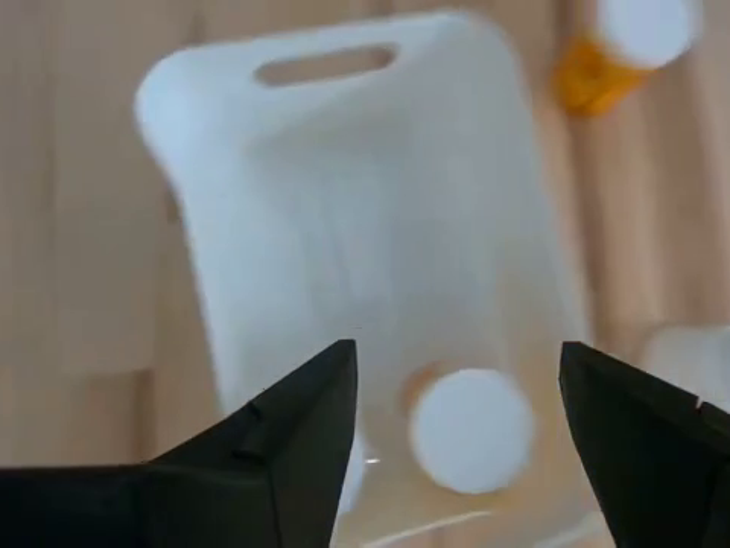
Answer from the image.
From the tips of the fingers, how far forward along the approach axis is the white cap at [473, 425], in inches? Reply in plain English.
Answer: The along-axis distance from the fingertips to the white cap at [473, 425] works out to 1.9 in.
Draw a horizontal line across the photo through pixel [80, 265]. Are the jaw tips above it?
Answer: No.
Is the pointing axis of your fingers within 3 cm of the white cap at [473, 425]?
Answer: no
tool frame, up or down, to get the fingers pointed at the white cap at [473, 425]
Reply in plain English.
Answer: For pointing at the white cap at [473, 425], the required vertical shift in the tool frame is down.
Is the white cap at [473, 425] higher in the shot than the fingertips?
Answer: No.
